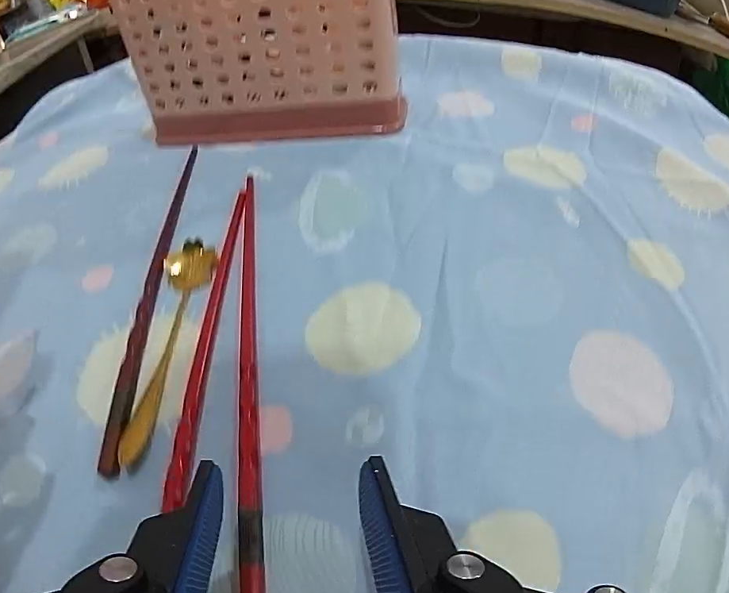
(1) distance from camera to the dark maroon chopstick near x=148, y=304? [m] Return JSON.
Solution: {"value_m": 0.216}
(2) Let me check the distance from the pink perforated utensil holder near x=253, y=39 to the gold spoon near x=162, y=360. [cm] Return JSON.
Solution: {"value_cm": 20.6}
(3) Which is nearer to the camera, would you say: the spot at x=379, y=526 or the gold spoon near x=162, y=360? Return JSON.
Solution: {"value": "spot at x=379, y=526"}
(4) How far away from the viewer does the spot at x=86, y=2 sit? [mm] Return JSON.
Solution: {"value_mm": 711}
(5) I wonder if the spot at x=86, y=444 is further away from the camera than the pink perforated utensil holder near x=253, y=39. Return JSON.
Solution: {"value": false}
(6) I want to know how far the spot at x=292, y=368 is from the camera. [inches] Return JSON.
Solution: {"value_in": 7.4}
